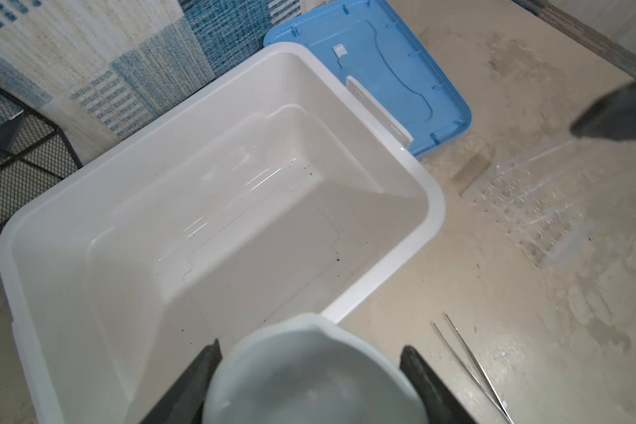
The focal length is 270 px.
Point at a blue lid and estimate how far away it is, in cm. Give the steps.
Position in the image: (357, 36)
Edges: (310, 11), (468, 127)
Apparent size = √((468 - 310)² + (127 - 11)²) = 196 px
Physical size ≈ 35.1 cm
Distance from the camera = focal length × physical size / apparent size = 270 × 35.1 / 196 = 48.4 cm
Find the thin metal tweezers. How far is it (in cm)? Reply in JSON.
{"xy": [490, 393], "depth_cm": 31.7}
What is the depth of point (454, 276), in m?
0.360
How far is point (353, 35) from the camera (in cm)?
49.6
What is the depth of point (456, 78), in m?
0.461
